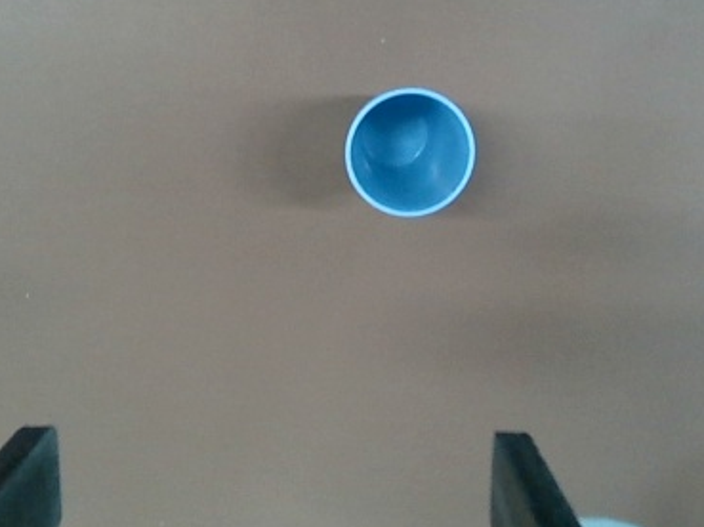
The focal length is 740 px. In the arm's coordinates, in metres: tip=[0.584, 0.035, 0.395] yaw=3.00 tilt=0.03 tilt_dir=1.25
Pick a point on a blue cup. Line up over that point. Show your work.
Blue cup: at (409, 153)
Going straight down, the gripper lands at: (314, 181)
Gap right in the picture ≈ 0.071 m
Gap up in the picture ≈ 0.021 m
Picture right, in the arm's axes = (cos(yaw), sin(yaw)) = (cos(3.00), sin(3.00)) = (-0.990, 0.141)
Picture up, in the arm's axes = (-sin(yaw), cos(yaw)) = (-0.141, -0.990)
Move = gap right · picture right + gap up · picture up = 0.071 · (-0.990, 0.141) + 0.021 · (-0.141, -0.990) = (-0.073, -0.011) m
Goal = tip + move = (0.584, 0.035) + (-0.073, -0.011) = (0.511, 0.024) m
Distance to move = √((-0.073)² + (-0.011)²) = 0.074 m
Lined up already (within 0.02 m)? 0.074 ≥ 0.02, so no
